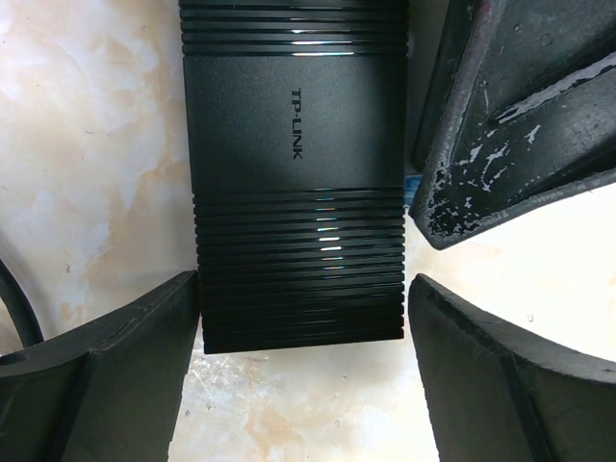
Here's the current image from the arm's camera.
**What's the additional depth of the surface at (407, 304) compared with the surface at (221, 234)? Answer in a sentence.**
My estimate is 3.8 cm.

**What's the additional depth of the surface at (367, 267) compared with the surface at (466, 203)? Answer in a sentence.**
My estimate is 2.6 cm.

**What's the additional depth of the surface at (344, 329) compared with the surface at (576, 82)? Answer in a sentence.**
My estimate is 4.8 cm.

**What depth would a depth sensor at the camera report for the surface at (429, 304)? Tell me briefly.**
12.3 cm from the camera.

**Taking depth into account, what's the distance between the surface at (576, 82) and the surface at (367, 267)? Tell me briefly.**
Somewhere around 7.2 cm.

**Straight-line distance, the surface at (407, 304) to the surface at (344, 329)? Tell me briefly.**
Estimated: 4.0 cm.

**How distant is the surface at (429, 304) from the surface at (466, 203)? Tell me briefly.**
Roughly 3.4 cm.

